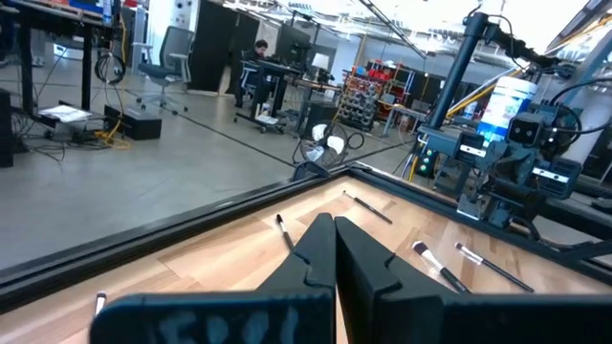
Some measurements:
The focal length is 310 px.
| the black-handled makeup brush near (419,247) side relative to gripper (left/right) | right |
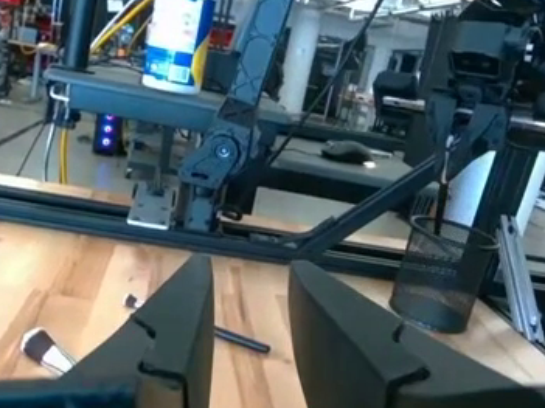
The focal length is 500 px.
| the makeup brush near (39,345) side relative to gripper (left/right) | left |
